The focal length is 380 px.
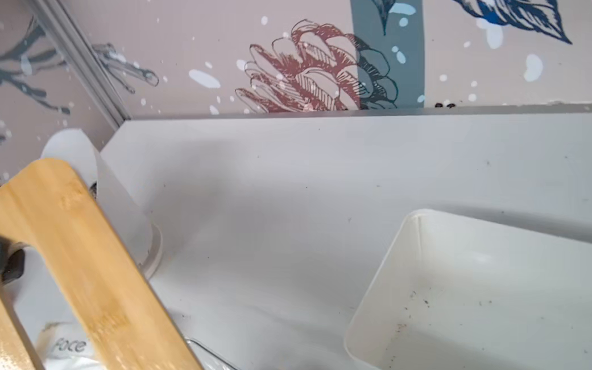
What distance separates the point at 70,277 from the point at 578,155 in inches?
18.70

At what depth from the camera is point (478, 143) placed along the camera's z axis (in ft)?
1.614

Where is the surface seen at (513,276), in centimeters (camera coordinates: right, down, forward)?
(18.1, 7.6, 36.5)

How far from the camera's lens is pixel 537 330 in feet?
1.110

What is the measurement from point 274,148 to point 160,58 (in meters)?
0.302

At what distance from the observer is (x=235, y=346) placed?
0.383m

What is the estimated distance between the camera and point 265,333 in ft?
1.265

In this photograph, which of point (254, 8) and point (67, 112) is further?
point (67, 112)

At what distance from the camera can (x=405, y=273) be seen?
34.7cm

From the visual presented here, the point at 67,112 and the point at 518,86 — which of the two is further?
the point at 67,112

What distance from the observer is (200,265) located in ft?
1.548

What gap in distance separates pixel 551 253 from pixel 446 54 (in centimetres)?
32.0

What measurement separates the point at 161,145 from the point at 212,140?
0.112m

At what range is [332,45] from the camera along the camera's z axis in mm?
593

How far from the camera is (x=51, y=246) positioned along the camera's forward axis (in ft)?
0.598

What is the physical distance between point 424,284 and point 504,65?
28.7 centimetres

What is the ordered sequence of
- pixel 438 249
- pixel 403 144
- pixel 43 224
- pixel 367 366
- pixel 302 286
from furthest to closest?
pixel 403 144 > pixel 302 286 > pixel 438 249 > pixel 367 366 > pixel 43 224

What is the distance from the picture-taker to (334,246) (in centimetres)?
44.2

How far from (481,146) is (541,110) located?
93mm

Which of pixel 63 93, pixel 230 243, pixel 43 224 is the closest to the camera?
pixel 43 224

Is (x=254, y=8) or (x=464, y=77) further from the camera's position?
(x=254, y=8)

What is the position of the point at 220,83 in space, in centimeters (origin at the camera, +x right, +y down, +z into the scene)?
(-13.9, -16.5, 70.2)

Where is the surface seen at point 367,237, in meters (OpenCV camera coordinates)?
(0.074, 0.056, 0.440)
